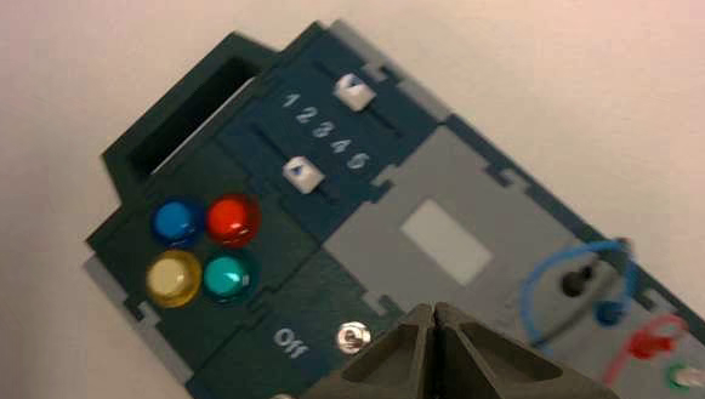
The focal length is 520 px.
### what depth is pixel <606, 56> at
Its depth is about 38.3cm.

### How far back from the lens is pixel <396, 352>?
10.2cm.

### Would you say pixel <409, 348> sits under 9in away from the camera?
Yes.

